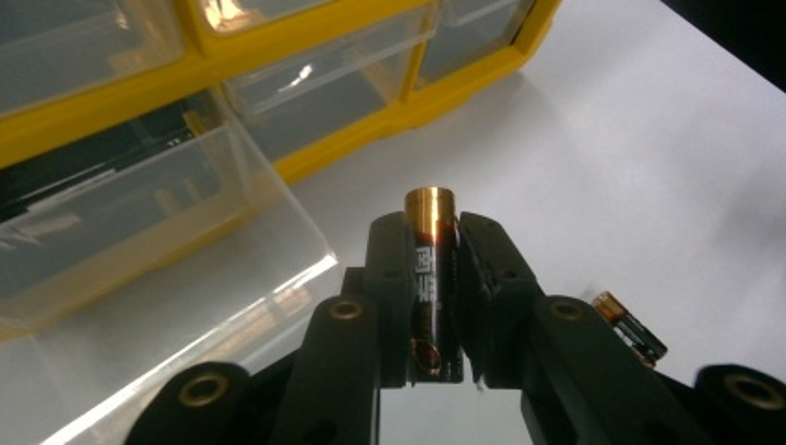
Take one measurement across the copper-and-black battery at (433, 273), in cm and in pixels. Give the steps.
True size ≈ 4.8 cm
Edge pixels: (431, 187), (437, 380)
Apparent size = √((437 − 431)² + (380 − 187)²) = 193 px
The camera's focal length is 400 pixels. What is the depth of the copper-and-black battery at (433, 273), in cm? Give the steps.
Depth = focal length × true size ÷ apparent size = 400 × 4.8 ÷ 193 = 9.9 cm
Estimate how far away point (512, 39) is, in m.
0.318
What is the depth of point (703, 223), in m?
0.315
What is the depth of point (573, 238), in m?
0.287
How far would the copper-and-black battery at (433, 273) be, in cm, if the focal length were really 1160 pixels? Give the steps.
Depth = focal length × true size ÷ apparent size = 1160 × 4.8 ÷ 193 = 28.8 cm
